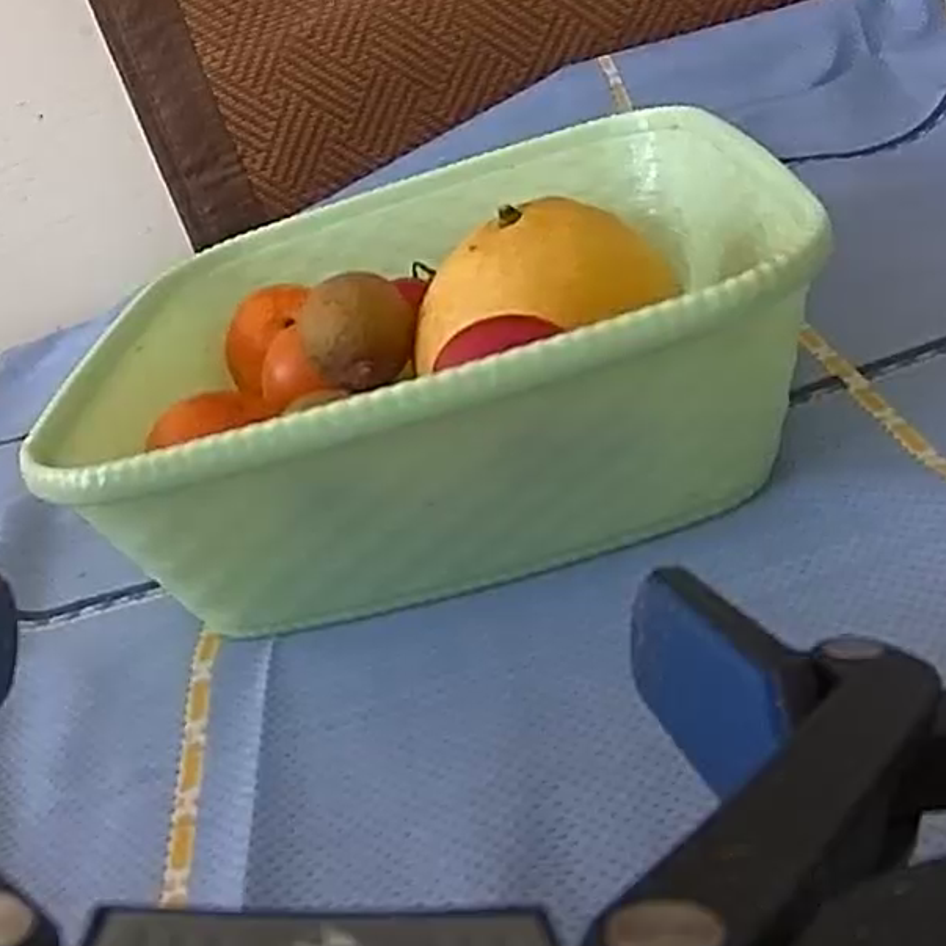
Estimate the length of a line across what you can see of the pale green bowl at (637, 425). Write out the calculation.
Physical span ≈ 14.7 cm
Edges: (60, 503), (821, 266)
Span in pixels = √((821 - 60)² + (503 - 266)²) = 797 px
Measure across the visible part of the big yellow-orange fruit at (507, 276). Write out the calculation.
Physical span ≈ 5.0 cm
Edges: (424, 302), (643, 236)
Span in pixels = √((643 - 424)² + (302 - 236)²) = 229 px
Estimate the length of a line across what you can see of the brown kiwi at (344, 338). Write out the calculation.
Physical span ≈ 2.5 cm
Edges: (311, 358), (405, 302)
Span in pixels = √((405 - 311)² + (358 - 302)²) = 109 px
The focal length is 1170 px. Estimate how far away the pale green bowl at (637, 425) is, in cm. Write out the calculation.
Distance = focal length × physical span / span in pixels = 1170 × 14.7 / 797 = 21.6 cm
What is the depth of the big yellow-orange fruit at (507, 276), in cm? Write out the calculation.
Distance = focal length × physical span / span in pixels = 1170 × 5.0 / 229 = 25.5 cm
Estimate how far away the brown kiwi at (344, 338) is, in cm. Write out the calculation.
Distance = focal length × physical span / span in pixels = 1170 × 2.5 / 109 = 26.8 cm
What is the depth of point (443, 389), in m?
0.198
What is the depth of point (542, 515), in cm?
21.8
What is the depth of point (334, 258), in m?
0.366
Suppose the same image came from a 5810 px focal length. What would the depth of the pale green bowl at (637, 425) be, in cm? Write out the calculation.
Distance = focal length × physical span / span in pixels = 5810 × 14.7 / 797 = 107.2 cm
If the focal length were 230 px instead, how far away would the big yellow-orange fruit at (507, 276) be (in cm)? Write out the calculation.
Distance = focal length × physical span / span in pixels = 230 × 5.0 / 229 = 5.0 cm
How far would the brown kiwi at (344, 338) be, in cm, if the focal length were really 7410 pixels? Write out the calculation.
Distance = focal length × physical span / span in pixels = 7410 × 2.5 / 109 = 170.0 cm
